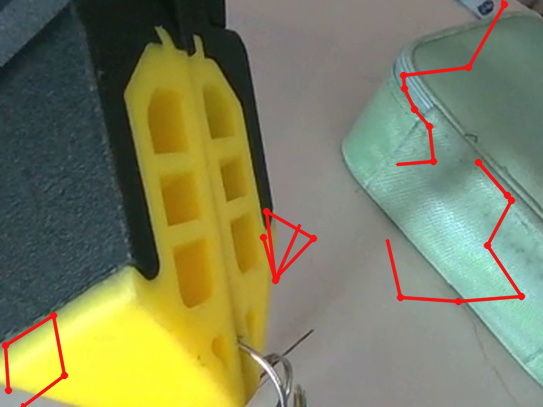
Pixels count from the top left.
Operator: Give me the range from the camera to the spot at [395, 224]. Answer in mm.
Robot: 420 mm
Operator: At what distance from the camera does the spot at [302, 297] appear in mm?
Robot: 355 mm
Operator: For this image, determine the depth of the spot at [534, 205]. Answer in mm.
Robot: 353 mm
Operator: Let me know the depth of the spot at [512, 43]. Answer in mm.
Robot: 459 mm
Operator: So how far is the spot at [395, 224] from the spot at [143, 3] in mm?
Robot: 344 mm
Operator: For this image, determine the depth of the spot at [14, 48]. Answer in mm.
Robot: 88 mm
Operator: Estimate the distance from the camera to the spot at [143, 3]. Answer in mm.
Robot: 96 mm
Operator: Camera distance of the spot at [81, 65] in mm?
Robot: 78 mm
